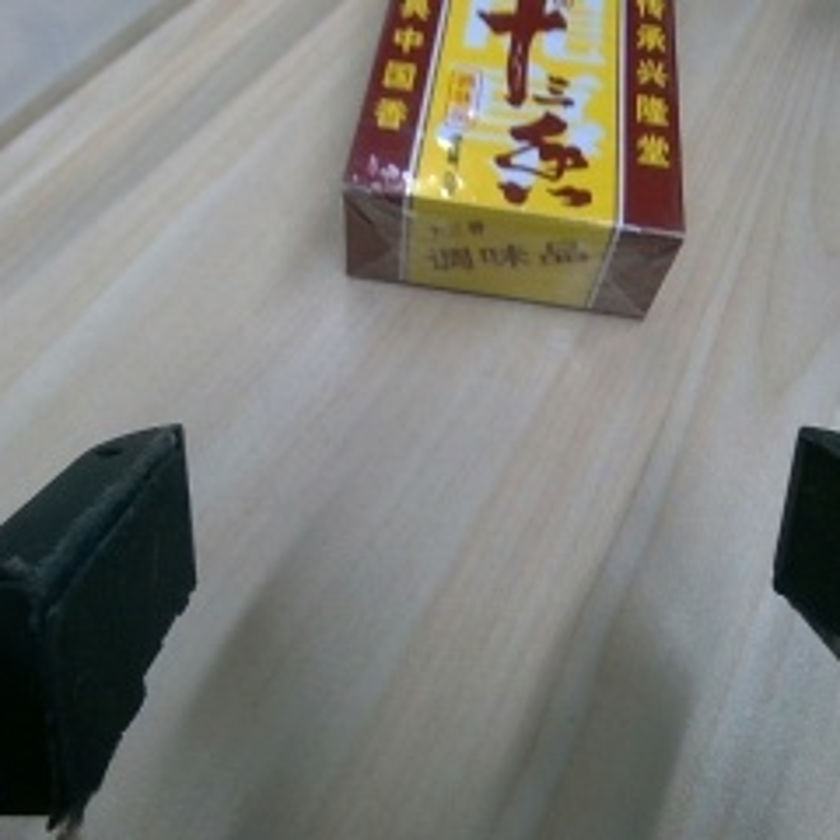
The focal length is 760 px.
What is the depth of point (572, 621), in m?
0.119
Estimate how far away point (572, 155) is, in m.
0.133
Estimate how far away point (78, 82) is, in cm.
16.9
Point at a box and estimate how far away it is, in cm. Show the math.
Location: (516, 166)
Opposite edges: (351, 159), (677, 159)
Size in pixels = 677 - 351 = 326 px
Actual size ≈ 5.7 cm
Distance = focal length × actual size / size in pixels = 760 × 5.7 / 326 = 13.3 cm
